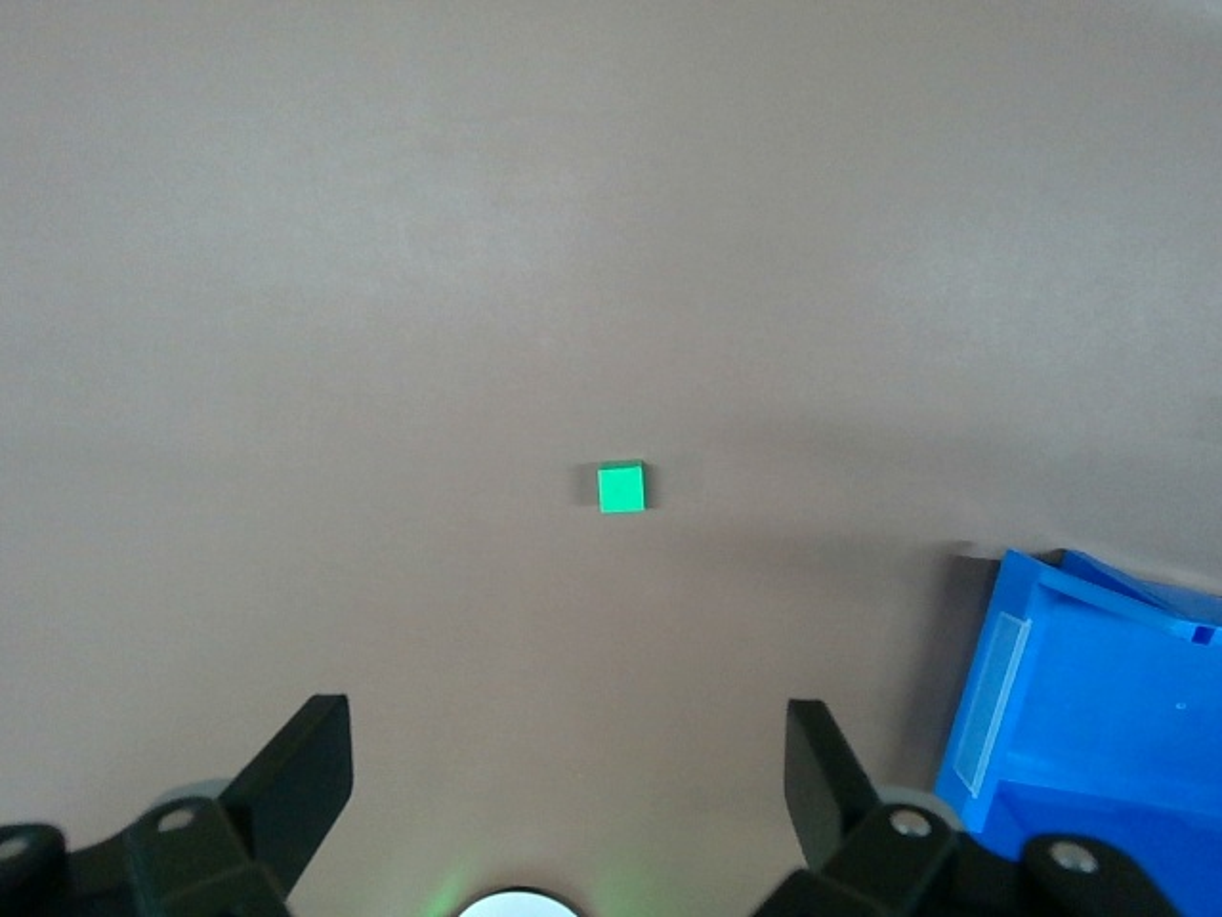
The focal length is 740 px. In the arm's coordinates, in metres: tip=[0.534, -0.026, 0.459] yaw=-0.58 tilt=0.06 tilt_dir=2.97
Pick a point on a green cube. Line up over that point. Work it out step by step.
Green cube: pixel (623, 488)
Spot straight below the gripper: (633, 484)
Gap right in the image ≈ -0.008 m
Gap up in the image ≈ -0.004 m
Image right, in the arm's axes = (cos(yaw), sin(yaw)) = (cos(-0.58), sin(-0.58)) = (0.836, -0.548)
Image up, in the arm's axes = (-sin(yaw), cos(yaw)) = (0.548, 0.836)
Move = gap right × image right + gap up × image up = -0.008 × (0.836, -0.548) + (-0.004) × (0.548, 0.836) = (-0.009, 0.001) m
New position = tip + move = (0.534, -0.026) + (-0.009, 0.001) = (0.525, -0.025) m
Length of the move = √((-0.009)² + 0.001²) = 0.009 m
Lined up before moving (within 0.02 m)? 0.009 < 0.02, so yes
